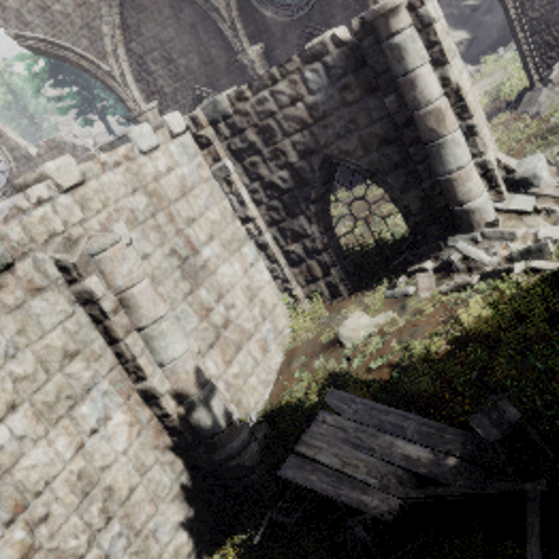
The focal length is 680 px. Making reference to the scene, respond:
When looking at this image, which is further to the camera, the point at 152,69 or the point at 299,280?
the point at 152,69

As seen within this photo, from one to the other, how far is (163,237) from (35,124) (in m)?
62.3

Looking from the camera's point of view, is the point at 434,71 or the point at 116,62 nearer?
the point at 434,71

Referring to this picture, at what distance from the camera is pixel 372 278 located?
47.2 feet

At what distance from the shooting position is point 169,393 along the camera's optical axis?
33.4 feet

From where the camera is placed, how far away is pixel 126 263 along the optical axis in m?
9.92

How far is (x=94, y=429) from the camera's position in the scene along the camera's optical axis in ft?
30.0

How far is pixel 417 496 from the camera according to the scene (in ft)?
25.3

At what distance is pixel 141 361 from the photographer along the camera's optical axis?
32.5 feet

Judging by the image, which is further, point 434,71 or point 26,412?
point 434,71

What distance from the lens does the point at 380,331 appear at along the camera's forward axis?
12435 millimetres

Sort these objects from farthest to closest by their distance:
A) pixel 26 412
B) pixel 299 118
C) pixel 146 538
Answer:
pixel 299 118 > pixel 146 538 > pixel 26 412

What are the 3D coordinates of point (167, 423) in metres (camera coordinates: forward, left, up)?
(10.18, 1.61, -2.16)

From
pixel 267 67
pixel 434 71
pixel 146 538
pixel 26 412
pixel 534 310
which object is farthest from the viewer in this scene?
pixel 267 67

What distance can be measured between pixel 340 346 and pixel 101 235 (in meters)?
5.01

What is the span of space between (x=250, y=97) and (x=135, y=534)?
320 inches

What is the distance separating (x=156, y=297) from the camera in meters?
10.2

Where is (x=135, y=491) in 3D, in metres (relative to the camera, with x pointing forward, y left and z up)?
(9.35, 1.93, -2.92)

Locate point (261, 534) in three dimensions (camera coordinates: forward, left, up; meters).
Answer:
(9.00, 0.21, -3.44)

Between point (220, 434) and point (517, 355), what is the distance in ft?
15.2

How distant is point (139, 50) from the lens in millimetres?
21203

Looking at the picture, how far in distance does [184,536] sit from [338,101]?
7.96 meters

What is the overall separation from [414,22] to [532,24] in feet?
22.3
